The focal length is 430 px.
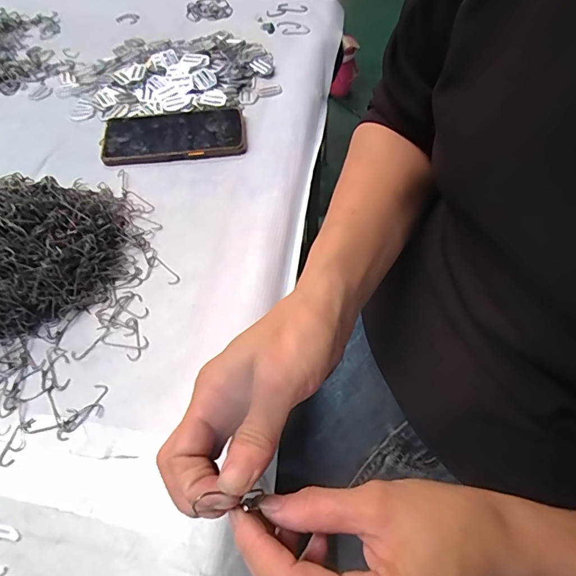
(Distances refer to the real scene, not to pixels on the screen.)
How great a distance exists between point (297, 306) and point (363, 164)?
0.149 m

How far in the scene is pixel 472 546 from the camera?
0.567ft

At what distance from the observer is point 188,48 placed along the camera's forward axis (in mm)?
619

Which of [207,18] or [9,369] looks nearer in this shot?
[9,369]

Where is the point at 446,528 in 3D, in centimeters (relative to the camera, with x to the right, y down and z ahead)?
(6.5, 9.9, 17.6)

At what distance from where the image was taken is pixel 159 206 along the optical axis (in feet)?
1.528

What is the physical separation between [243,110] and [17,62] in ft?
1.196

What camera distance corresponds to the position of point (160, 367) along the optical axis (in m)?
0.360

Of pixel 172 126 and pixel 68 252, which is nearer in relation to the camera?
pixel 68 252

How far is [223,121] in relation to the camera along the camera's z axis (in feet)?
1.740

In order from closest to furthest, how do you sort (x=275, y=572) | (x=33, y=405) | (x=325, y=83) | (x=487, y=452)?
(x=275, y=572), (x=487, y=452), (x=33, y=405), (x=325, y=83)

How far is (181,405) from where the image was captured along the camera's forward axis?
340 millimetres

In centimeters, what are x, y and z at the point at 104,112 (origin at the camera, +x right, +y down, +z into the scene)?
(-24.1, -23.1, 56.0)

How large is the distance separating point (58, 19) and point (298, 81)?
43.2 centimetres

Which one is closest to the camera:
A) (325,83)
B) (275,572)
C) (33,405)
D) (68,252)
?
(275,572)

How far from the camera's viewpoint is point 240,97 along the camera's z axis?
569mm

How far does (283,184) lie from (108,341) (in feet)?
0.808

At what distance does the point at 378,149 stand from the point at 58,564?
36.4 cm

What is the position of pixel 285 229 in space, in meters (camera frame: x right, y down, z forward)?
(-0.003, -0.060, 0.441)

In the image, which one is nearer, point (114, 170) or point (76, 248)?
point (76, 248)

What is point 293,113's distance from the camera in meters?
0.551

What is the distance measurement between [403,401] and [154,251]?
0.893ft

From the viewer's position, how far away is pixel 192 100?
563mm
